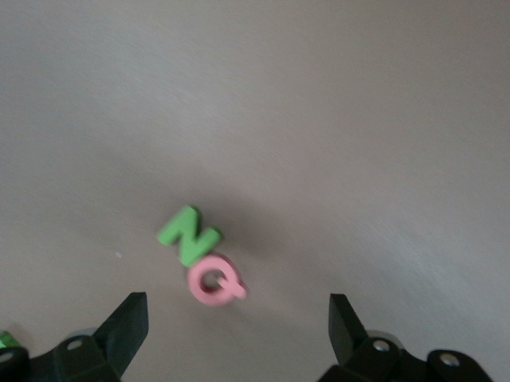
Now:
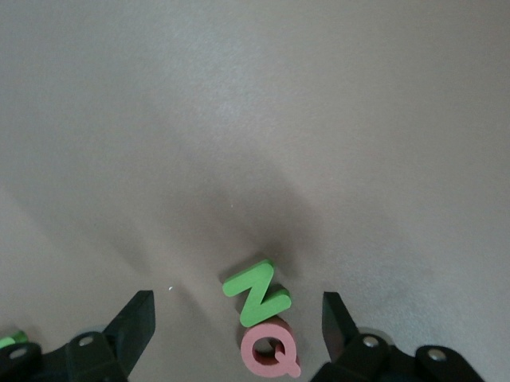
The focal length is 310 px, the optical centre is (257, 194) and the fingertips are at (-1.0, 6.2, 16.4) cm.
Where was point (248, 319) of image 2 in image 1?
[187, 259]
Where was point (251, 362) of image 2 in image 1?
[202, 296]
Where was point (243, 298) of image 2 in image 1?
[180, 244]
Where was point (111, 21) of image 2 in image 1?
out of view
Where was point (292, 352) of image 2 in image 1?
[232, 276]
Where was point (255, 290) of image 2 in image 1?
[187, 233]
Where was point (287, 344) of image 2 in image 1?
[226, 271]
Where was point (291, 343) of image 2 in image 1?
[229, 269]
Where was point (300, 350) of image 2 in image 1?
[241, 275]
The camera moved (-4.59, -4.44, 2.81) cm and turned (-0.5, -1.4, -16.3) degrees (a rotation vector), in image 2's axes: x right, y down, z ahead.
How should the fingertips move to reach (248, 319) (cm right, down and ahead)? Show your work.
Match in image 1: (187, 259)
Lens distortion: small
Without the rotation = (187, 259) rotated by (0.5, 1.4, 16.3) degrees = (180, 235)
Parallax in y = 235 − 319 = -84 px
Pixels from centre = 235 − 194 = 41 px
Depth = (focal length × move down − pixels from centre × move ahead) / parallax = (310 × (-4.44) − 41 × 2.81) / (-84) = (-1376.4 − 115.21) / (-84) = -1491.61 / (-84) = 17.8 cm
Right of the camera = (x − centre x) × depth / focal length = (248 − 257) × 17.8 / 310 = -0.5 cm
Down from the camera = (y − centre y) × depth / focal length = (319 − 194) × 17.8 / 310 = 7.2 cm
From the fingertips = (right, down, depth) − fingertips = (-0.5, 7.2, 17.8) − (-1.0, 6.2, 16.4) = (0.5, 1.0, 1.4) cm
Between the fingers? maybe
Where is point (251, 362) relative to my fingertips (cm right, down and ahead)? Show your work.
Match in image 1: (202, 296)
Lens distortion: small
Without the rotation = (202, 296) rotated by (0.5, 1.4, 16.3) degrees = (184, 274)
Parallax in y = 274 − 362 = -88 px
Pixels from centre = 274 − 194 = 80 px
Depth = (focal length × move down − pixels from centre × move ahead) / parallax = (310 × (-4.44) − 80 × 2.81) / (-88) = (-1376.4 − 224.8) / (-88) = -1601.2 / (-88) = 18.2 cm
Right of the camera = (x − centre x) × depth / focal length = (251 − 257) × 18.2 / 310 = -0.4 cm
Down from the camera = (y − centre y) × depth / focal length = (362 − 194) × 18.2 / 310 = 9.9 cm
From the fingertips = (right, down, depth) − fingertips = (-0.4, 9.9, 18.2) − (-1.0, 6.2, 16.4) = (0.6, 3.7, 1.8) cm
Between the fingers? no
